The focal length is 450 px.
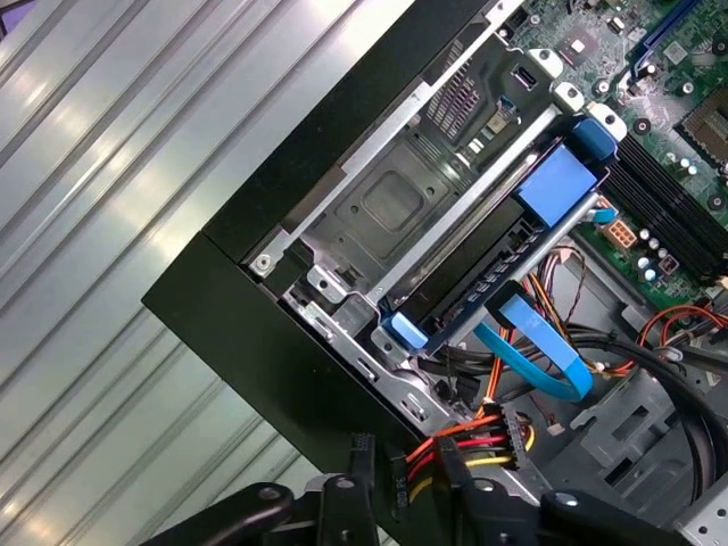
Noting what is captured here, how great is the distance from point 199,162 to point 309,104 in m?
0.096

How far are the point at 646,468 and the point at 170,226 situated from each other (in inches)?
15.75

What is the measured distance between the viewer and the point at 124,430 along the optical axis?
0.356 m

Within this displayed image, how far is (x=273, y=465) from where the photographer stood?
35.4cm

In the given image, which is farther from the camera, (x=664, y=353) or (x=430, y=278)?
(x=664, y=353)

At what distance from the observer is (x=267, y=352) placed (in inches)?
6.69

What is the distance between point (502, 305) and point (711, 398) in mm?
212

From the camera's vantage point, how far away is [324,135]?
16.5 centimetres

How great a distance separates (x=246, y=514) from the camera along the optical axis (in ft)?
0.313

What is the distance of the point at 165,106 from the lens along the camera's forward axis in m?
0.343

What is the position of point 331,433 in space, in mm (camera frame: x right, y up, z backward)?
(-12, -59, -171)

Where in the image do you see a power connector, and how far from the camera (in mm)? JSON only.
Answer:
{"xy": [514, 437], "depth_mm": 171}

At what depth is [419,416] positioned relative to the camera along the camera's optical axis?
0.575 ft

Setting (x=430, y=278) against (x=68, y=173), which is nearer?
(x=430, y=278)

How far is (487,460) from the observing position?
166mm

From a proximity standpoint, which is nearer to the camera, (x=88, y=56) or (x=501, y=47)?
(x=501, y=47)

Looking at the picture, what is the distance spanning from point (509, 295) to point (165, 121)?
0.308 m

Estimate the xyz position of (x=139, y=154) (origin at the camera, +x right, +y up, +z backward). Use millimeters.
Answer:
(-174, 96, -346)
